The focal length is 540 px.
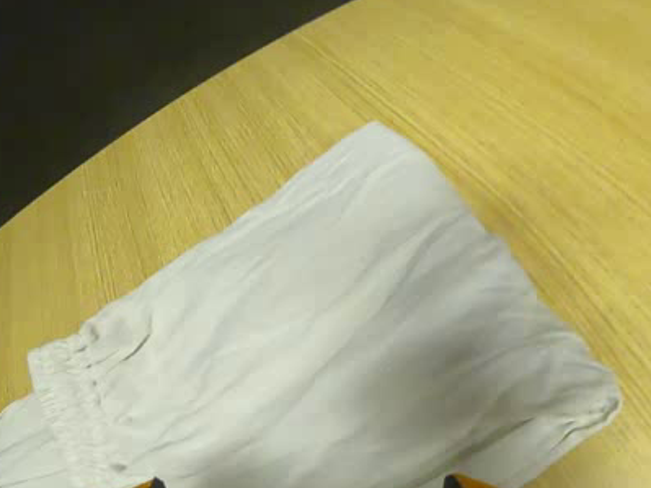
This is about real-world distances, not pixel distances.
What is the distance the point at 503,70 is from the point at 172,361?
13.37 inches

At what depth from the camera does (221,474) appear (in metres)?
0.229

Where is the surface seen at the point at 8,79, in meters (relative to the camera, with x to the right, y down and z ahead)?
(-0.283, -0.175, 0.388)

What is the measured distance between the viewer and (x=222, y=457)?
23.3 cm

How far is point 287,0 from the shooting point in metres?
0.475

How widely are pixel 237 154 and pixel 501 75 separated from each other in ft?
0.757

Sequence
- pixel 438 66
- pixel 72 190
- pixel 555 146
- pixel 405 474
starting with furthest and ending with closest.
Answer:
pixel 72 190 > pixel 438 66 > pixel 555 146 > pixel 405 474

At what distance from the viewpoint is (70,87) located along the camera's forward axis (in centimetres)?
43.7

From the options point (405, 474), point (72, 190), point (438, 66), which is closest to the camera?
point (405, 474)

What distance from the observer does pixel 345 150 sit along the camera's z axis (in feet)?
1.107

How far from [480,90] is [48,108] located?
39.4cm

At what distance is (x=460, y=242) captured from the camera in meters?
0.250

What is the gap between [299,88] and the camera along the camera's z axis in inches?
17.99

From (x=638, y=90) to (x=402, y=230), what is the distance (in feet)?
0.748

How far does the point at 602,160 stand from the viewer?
29.5 centimetres

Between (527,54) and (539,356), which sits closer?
(539,356)

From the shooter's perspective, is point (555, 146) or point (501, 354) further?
point (555, 146)

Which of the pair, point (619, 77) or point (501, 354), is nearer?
point (501, 354)

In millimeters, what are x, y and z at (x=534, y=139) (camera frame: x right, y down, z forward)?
(141, -80, 325)

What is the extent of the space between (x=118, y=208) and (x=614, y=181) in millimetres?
413

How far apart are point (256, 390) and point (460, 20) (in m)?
0.400

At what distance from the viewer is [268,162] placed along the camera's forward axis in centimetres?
41.4

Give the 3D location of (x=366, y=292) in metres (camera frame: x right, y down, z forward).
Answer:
(0.020, 0.027, 0.255)
